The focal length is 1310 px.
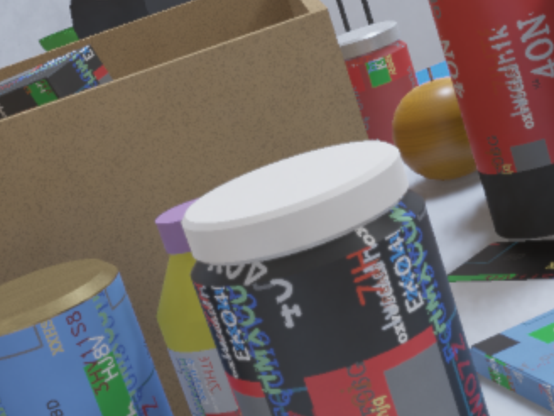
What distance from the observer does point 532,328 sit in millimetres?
582

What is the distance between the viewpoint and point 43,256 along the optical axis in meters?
0.615

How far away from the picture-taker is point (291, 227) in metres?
0.401

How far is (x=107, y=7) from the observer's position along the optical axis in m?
1.241

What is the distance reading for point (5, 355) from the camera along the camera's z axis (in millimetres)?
497

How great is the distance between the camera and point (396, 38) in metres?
1.063
